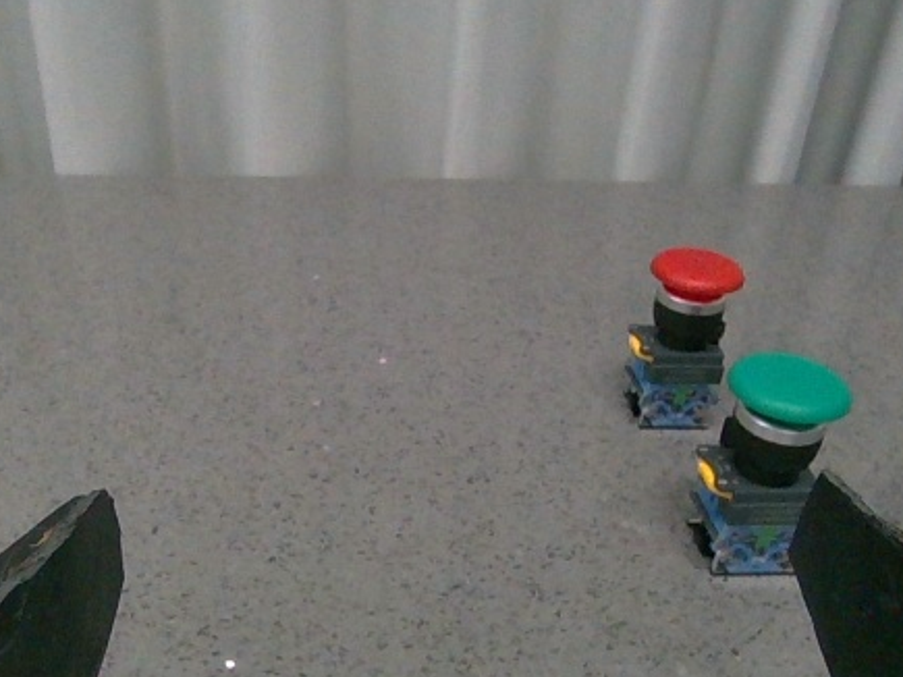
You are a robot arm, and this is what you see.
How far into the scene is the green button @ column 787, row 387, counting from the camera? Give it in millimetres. 271 mm
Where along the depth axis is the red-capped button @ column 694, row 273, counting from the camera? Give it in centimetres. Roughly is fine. 35 cm
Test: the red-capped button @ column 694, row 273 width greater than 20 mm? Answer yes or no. Yes
